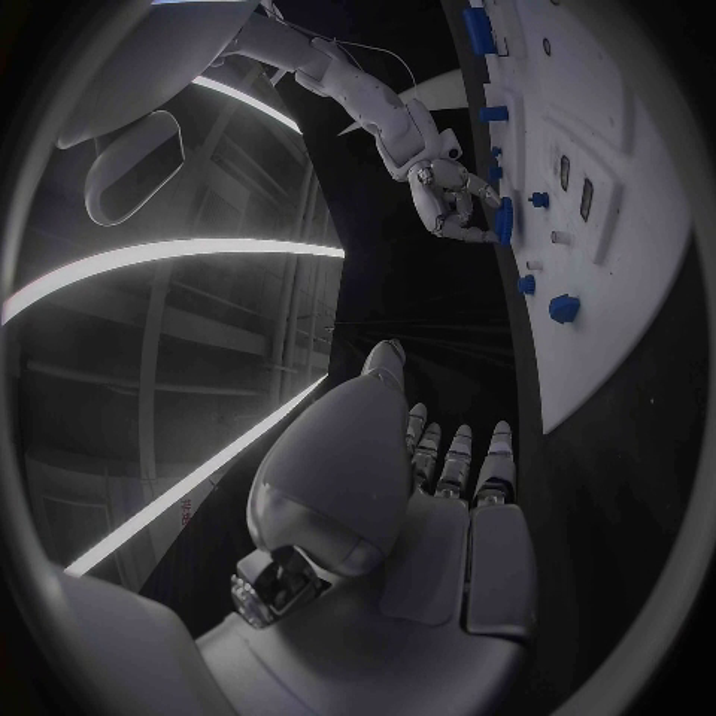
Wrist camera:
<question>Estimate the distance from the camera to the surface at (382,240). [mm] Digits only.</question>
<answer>1552</answer>
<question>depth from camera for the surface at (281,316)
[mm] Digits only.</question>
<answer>2201</answer>
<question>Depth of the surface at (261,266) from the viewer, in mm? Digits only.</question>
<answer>2328</answer>
